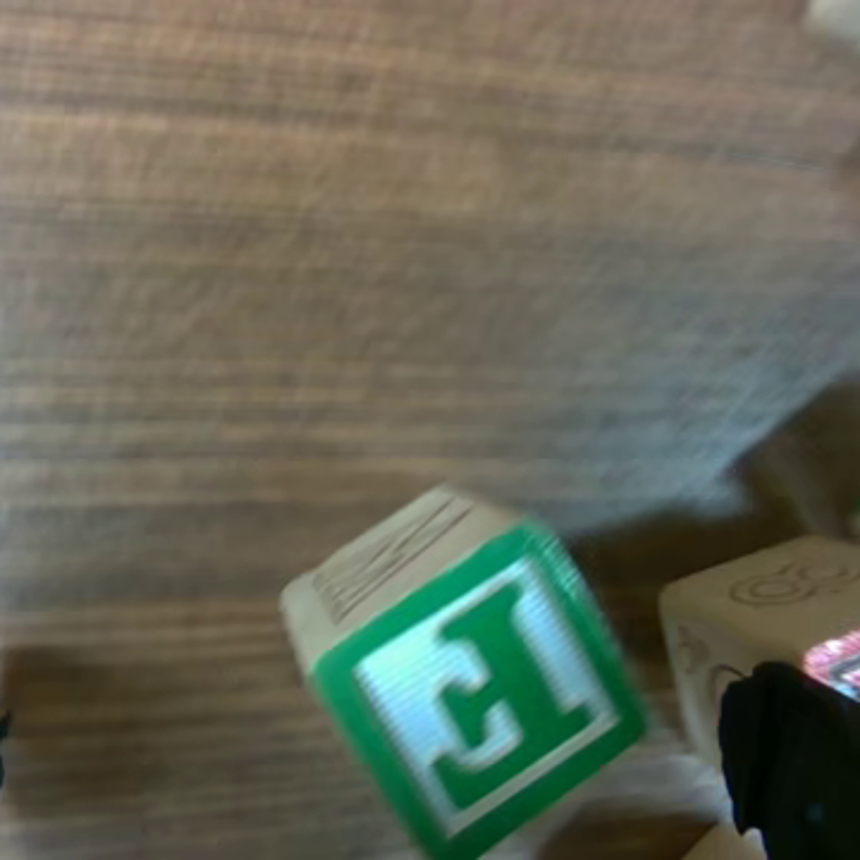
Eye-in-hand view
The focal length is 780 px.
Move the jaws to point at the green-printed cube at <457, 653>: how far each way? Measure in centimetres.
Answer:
right by 1.0 and up by 1.5
